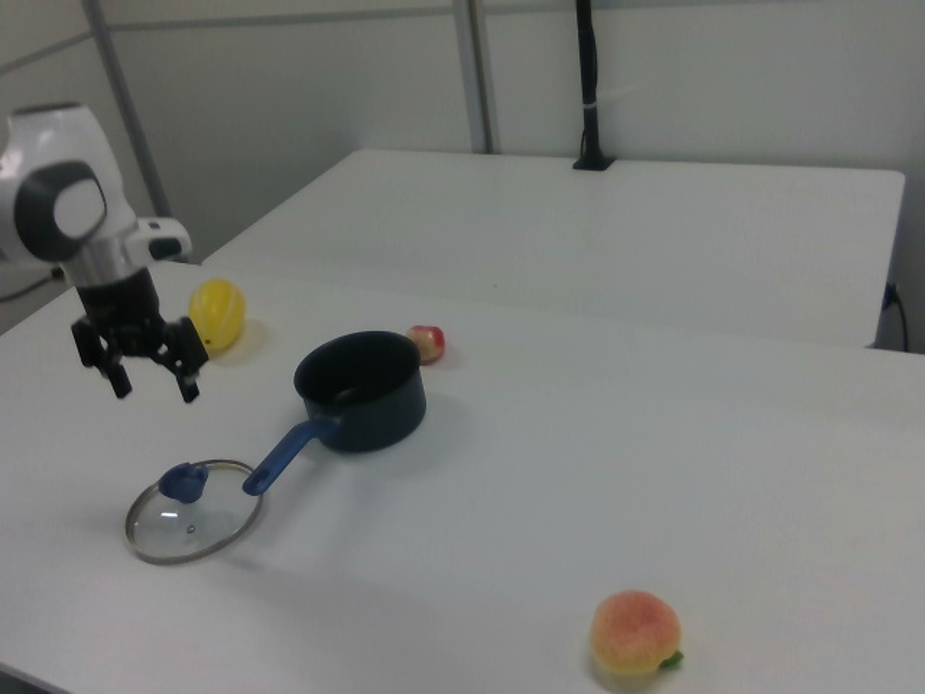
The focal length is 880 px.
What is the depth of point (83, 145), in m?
0.836
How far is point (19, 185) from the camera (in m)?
0.762
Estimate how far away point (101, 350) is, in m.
1.017
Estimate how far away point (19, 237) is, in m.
0.766
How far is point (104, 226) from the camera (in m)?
0.875
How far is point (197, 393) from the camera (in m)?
0.999
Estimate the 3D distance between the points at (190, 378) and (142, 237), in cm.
17.0
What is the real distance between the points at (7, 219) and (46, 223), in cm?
3.1
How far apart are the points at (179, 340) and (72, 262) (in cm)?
13.2
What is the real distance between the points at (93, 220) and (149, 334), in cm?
16.9
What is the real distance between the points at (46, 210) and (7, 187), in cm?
3.6
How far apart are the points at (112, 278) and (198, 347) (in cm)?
12.2
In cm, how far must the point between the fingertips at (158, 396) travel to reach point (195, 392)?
5.6
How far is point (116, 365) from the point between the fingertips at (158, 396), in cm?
6.0
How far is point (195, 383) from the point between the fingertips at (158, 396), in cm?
6.0
